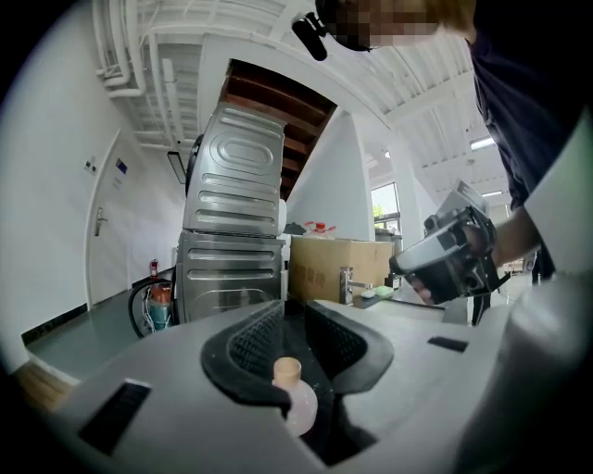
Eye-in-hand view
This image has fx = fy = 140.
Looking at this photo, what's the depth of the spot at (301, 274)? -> The distance between the lens and the spot at (301, 274) is 936 millimetres.
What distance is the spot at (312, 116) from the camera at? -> The camera is separated from the spot at (312, 116) by 1411 millimetres.
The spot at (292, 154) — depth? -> The camera is separated from the spot at (292, 154) by 1773 millimetres.
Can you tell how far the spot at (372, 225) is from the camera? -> The estimated depth of the spot at (372, 225) from the camera is 1170 millimetres.
